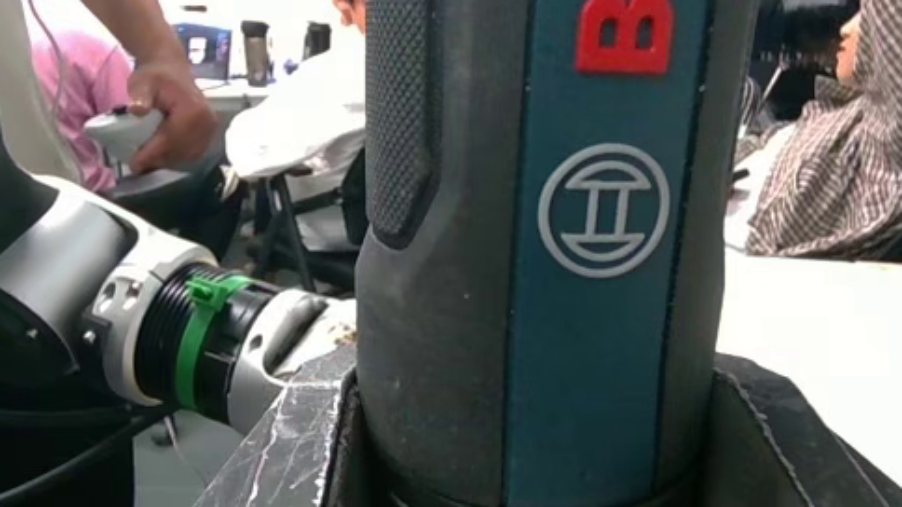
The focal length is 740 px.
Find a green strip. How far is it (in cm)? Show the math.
Location: (207, 295)
Endpoints: (175, 383), (221, 279)
Apparent size = √((221 - 175)² + (383 - 279)²) = 114 px
True size ≈ 3.9 cm
Distance = focal length × true size / apparent size = 740 × 3.9 / 114 = 25.3 cm
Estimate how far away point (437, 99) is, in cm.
6.2
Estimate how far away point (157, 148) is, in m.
0.63
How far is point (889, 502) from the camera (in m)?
0.06
